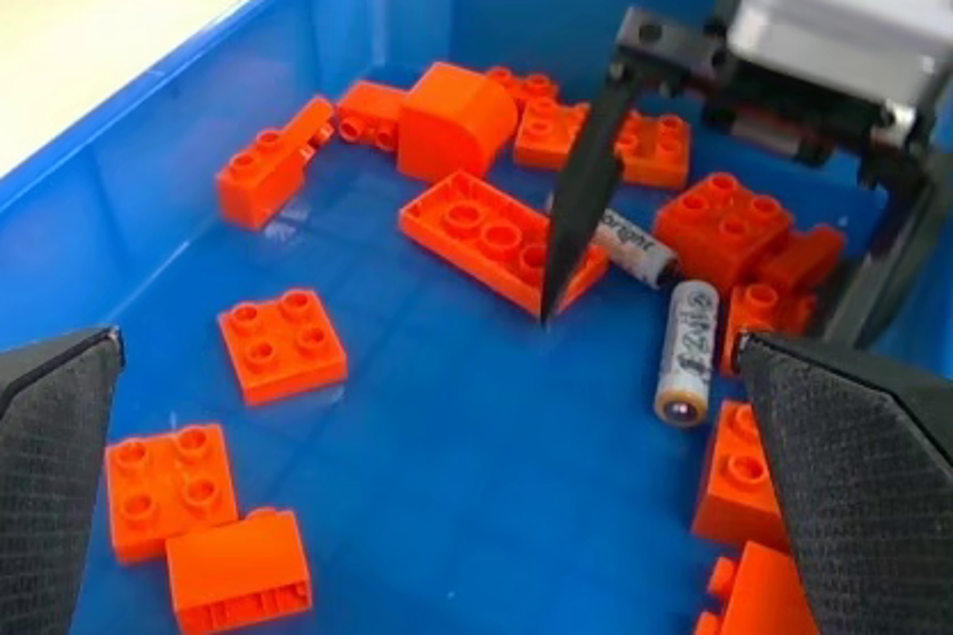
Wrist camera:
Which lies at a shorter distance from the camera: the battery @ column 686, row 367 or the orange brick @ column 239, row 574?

the orange brick

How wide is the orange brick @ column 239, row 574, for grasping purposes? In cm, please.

~3.0cm

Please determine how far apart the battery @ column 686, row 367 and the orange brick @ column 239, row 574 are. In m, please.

~0.127m

